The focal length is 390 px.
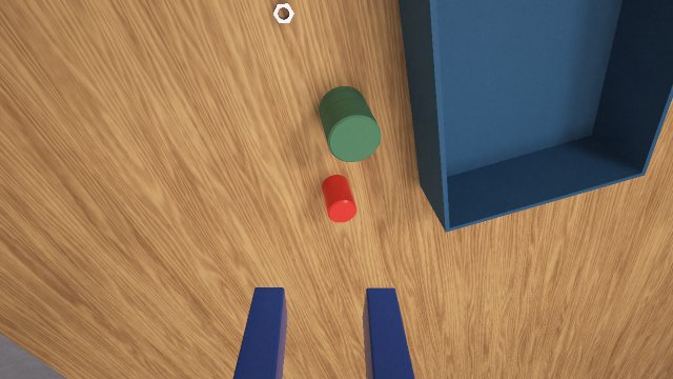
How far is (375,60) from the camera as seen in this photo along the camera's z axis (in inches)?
12.62

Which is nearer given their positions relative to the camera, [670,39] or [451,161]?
[670,39]

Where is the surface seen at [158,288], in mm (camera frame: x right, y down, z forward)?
(-200, 112, 442)

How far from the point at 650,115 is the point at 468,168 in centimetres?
15.3

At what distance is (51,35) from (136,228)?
18.4cm

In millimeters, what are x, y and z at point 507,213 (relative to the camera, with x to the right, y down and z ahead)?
(155, 21, 356)

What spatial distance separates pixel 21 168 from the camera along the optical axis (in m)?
0.327

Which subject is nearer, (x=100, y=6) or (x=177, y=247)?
(x=100, y=6)

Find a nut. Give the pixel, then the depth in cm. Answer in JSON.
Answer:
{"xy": [287, 17], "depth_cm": 28.4}

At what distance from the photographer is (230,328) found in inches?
20.08

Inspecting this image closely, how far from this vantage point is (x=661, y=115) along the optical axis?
315 mm

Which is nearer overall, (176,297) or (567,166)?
(567,166)

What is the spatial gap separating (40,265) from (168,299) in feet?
0.425

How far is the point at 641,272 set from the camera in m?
0.596

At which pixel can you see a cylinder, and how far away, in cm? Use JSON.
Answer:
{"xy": [348, 124], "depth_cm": 29.0}

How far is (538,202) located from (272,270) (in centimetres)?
28.6

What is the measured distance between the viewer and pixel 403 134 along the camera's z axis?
369mm

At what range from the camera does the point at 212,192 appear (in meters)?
0.373

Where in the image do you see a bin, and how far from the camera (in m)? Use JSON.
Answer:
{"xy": [533, 98], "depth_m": 0.365}

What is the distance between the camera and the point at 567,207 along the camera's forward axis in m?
0.475
